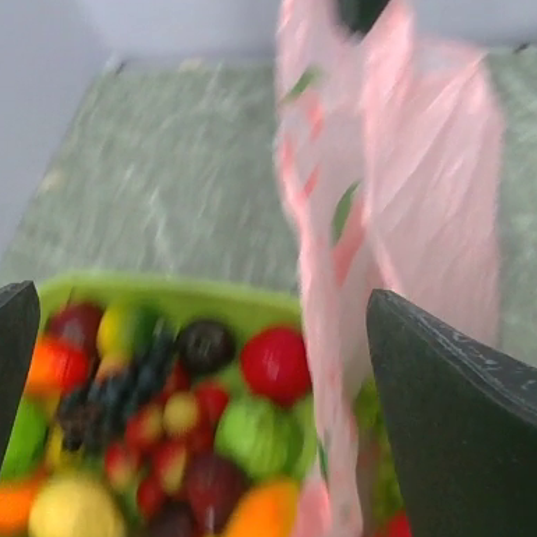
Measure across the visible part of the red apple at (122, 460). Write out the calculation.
Actual size ≈ 4.0 cm
Endpoints: (122, 444), (122, 490)
Apparent size = 490 - 444 = 46 px
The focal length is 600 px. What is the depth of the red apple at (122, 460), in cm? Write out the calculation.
Distance = focal length · actual size / apparent size = 600 · 4.0 / 46 = 52.2 cm
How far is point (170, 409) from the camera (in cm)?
53.2
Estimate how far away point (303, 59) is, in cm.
28.4
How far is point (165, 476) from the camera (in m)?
0.515
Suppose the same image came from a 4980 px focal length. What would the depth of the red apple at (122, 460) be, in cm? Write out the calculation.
Distance = focal length · actual size / apparent size = 4980 · 4.0 / 46 = 433.0 cm
